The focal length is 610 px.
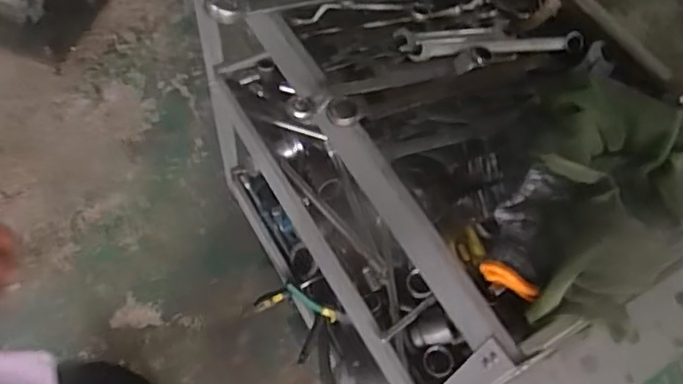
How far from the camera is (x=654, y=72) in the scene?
2.124ft

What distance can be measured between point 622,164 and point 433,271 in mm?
193

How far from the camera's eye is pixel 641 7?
5.866 feet

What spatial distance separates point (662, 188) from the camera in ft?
1.777

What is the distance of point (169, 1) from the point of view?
1654 mm

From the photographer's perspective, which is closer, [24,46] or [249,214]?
[249,214]

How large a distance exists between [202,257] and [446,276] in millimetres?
876

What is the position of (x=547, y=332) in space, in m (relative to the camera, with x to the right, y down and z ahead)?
(0.170, 0.115, 0.504)

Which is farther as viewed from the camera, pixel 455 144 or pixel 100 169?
pixel 100 169

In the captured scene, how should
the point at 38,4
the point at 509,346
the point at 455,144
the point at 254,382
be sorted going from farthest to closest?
the point at 38,4 > the point at 254,382 > the point at 455,144 > the point at 509,346

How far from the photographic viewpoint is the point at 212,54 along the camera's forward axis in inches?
40.03

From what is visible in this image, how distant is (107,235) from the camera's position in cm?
134.4

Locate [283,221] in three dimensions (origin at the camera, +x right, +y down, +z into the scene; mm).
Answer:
(-117, 60, 1228)

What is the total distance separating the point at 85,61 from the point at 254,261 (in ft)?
2.301

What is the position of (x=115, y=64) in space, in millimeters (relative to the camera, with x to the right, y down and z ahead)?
(-561, -316, 1515)

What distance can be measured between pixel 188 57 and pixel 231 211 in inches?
18.42

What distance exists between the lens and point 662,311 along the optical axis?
1.901ft

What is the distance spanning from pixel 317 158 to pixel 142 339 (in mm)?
592

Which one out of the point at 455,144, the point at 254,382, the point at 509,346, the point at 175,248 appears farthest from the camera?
the point at 175,248

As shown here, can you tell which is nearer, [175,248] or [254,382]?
[254,382]

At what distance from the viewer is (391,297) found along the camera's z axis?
862mm

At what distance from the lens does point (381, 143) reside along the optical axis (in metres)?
0.632

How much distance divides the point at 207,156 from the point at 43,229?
38.8cm
